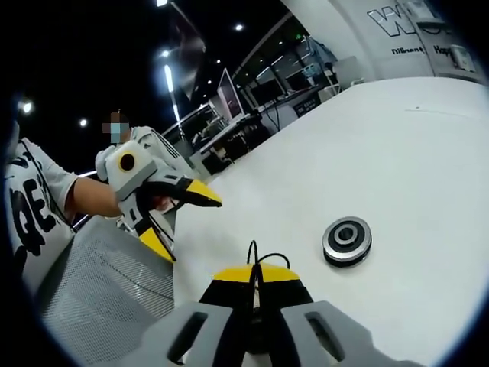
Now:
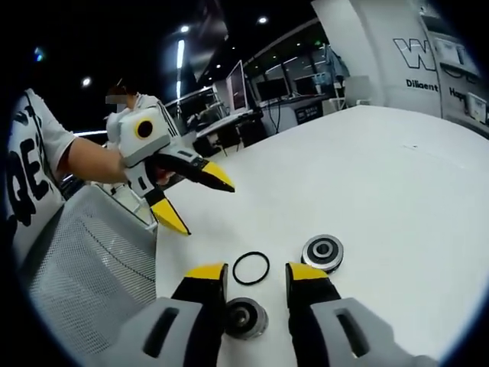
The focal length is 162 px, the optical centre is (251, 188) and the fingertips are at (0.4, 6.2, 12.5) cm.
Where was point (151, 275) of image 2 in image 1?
[171, 295]
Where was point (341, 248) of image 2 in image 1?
[367, 229]
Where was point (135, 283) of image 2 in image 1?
[155, 303]
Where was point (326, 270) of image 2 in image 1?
[353, 259]
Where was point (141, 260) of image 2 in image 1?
[159, 281]
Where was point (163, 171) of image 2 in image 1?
[158, 198]
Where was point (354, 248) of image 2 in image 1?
[380, 227]
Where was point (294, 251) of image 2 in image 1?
[314, 243]
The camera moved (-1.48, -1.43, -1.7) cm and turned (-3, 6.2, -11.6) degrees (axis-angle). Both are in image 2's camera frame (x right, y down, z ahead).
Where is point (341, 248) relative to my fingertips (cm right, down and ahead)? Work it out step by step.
Match in image 1: (367, 229)
Lens distortion: noticeable, but triangulation still works here
Without the rotation = (367, 229) rotated by (3, -6.2, 11.6) degrees = (332, 237)
Parallax in y = 237 − 248 = -11 px
Pixels from centre = 237 − 188 = 49 px
Depth = (focal length × move down − pixels from centre × move ahead) / parallax = (162 × (-1.43) − 49 × (-1.7)) / (-11) = (-231.66 − (-83.3)) / (-11) = -148.36 / (-11) = 13.5 cm
Right of the camera ≈ 8.9 cm
Down from the camera ≈ 5.9 cm
Offset = (right, down, depth) − fingertips = (8.9, 5.9, 13.5) − (0.4, 6.2, 12.5) = (8.5, -0.3, 1.0) cm
Is that point where the fingertips would close? no
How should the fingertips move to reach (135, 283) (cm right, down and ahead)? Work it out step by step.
Match in image 1: (155, 303)
Lens distortion: too large to triangulate
Depth ≈ 17.1 cm
Right of the camera ≈ -17.9 cm
Down from the camera ≈ 14.8 cm
Offset = (right, down, depth) − fingertips = (-17.9, 14.8, 17.1) − (0.4, 6.2, 12.5) = (-18.3, 8.6, 4.6) cm
Is that point where the fingertips would close? no
